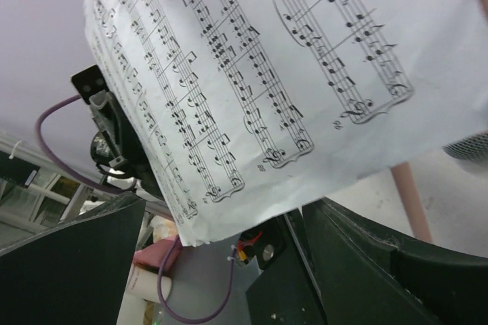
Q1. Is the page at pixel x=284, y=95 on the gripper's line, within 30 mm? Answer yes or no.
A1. No

